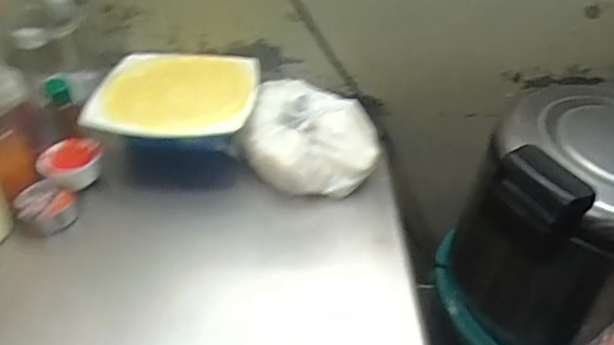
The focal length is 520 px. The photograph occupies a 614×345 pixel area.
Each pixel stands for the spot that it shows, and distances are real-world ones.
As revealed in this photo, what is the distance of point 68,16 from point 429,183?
74.4 centimetres

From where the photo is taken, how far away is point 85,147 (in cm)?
75.5

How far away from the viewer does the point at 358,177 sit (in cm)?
73.9

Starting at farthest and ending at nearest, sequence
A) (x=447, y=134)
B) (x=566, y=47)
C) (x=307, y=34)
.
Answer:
(x=447, y=134)
(x=566, y=47)
(x=307, y=34)

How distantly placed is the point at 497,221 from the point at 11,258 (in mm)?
667

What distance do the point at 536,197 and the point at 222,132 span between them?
1.392ft

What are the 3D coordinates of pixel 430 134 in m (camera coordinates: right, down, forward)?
(0.252, -0.077, 1.059)

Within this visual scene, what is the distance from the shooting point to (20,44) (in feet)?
2.468

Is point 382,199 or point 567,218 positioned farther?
point 382,199

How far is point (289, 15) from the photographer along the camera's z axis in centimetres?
80.9

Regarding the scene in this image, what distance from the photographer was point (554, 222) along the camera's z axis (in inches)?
26.74

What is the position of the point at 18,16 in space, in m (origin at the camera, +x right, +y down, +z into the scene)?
(-0.420, -0.226, 0.749)

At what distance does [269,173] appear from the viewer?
75.0cm

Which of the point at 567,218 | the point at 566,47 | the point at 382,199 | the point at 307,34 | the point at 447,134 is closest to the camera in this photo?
the point at 567,218

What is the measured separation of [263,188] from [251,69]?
0.228m

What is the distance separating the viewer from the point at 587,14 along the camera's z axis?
2.790 ft

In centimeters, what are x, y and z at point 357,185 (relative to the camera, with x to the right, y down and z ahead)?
(7.3, 1.9, 74.4)

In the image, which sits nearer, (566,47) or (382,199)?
(382,199)

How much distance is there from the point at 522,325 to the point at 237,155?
1.739 feet

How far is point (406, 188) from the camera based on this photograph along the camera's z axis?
106.7cm

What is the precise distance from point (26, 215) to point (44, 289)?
0.328 feet

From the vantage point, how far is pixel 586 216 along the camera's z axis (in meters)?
0.674
